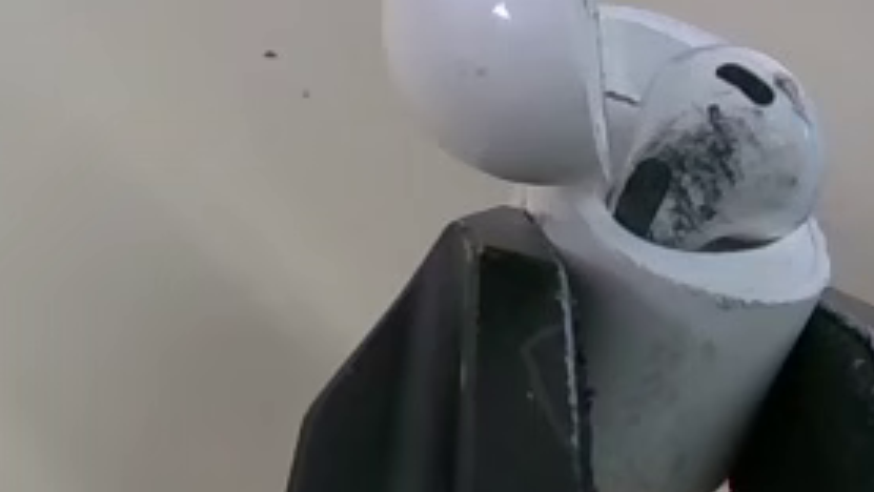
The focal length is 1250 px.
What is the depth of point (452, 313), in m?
0.073
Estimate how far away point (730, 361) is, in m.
0.077
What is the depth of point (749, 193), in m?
0.075
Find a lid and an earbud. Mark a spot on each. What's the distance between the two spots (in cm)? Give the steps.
Lid: at (493, 36), depth ~ 7.0 cm
Earbud: at (724, 156), depth ~ 7.5 cm
Difference across the image ~ 1.5 cm
Depth difference = 7.5 - 7.0 = 0.5 cm
Distance = sqrt(difference across the image**2 + depth difference**2) = sqrt(1.5**2 + 0.5**2) = 1.6 cm
